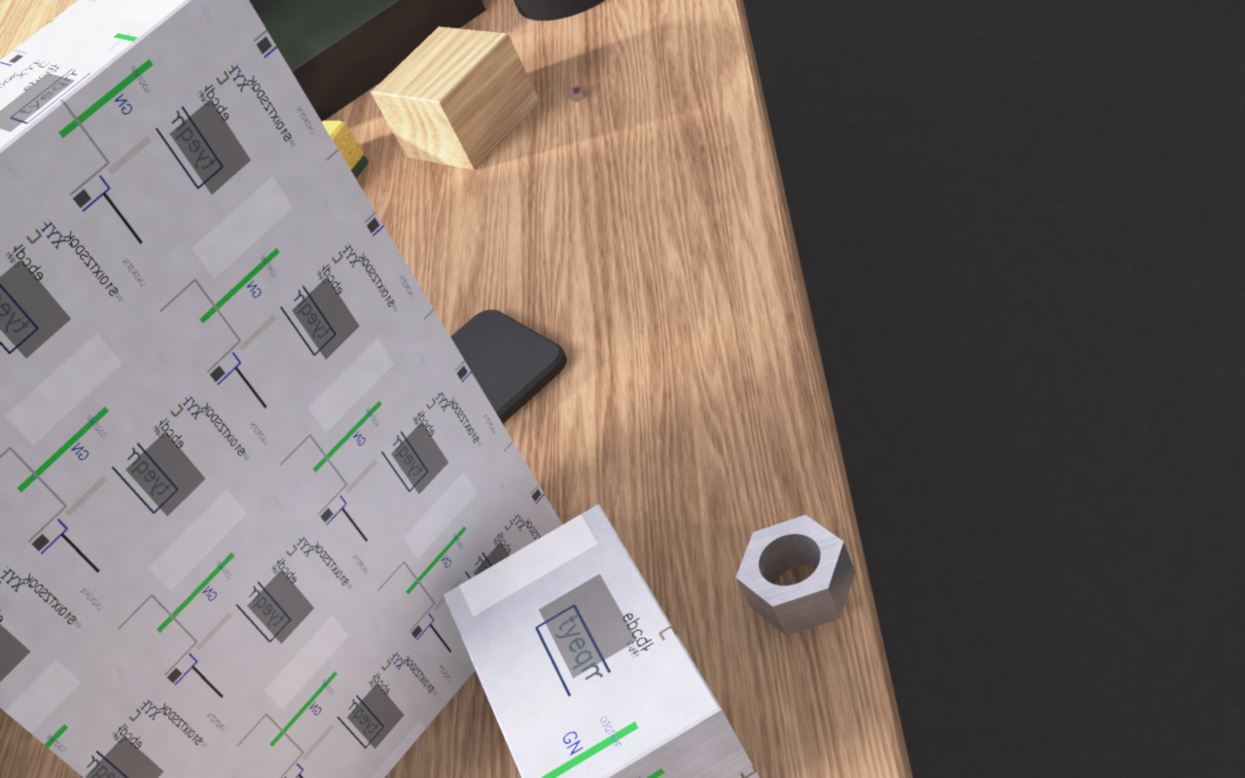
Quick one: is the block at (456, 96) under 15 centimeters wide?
yes

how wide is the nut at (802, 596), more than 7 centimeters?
no

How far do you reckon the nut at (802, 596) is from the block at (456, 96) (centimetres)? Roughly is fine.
approximately 43 centimeters

